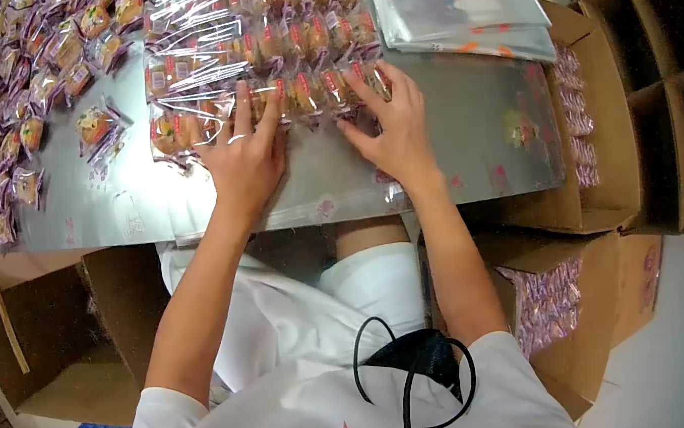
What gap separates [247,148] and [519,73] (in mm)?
515

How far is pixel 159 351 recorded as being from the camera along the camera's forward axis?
0.28m

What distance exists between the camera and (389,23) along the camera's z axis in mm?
428

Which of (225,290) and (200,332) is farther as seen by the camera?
(225,290)

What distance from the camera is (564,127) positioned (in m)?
0.51

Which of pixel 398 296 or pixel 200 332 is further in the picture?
pixel 398 296

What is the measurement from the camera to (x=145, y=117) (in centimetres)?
38.8

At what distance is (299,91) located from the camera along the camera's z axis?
0.38 metres

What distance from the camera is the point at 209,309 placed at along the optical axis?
0.31 meters

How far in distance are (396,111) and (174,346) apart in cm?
37.0

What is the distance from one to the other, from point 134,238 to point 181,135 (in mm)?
191

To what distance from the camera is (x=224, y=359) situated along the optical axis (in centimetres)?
47.3

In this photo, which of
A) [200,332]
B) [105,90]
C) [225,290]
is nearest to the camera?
[200,332]

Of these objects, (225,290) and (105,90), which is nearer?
(225,290)

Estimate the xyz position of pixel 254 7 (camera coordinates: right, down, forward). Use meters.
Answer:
(-0.118, -0.288, 0.352)

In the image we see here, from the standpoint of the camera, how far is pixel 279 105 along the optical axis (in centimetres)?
36.0

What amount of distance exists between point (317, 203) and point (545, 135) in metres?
0.46

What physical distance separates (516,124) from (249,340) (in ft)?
1.98

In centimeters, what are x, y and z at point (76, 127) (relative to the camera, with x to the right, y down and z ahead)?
(-41.7, -13.2, 34.2)

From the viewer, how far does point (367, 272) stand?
0.52m

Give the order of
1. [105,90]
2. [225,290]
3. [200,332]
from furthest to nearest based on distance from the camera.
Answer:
1. [105,90]
2. [225,290]
3. [200,332]

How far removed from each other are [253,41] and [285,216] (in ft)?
0.82

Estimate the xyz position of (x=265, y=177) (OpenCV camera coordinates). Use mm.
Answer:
(-92, -44, 365)
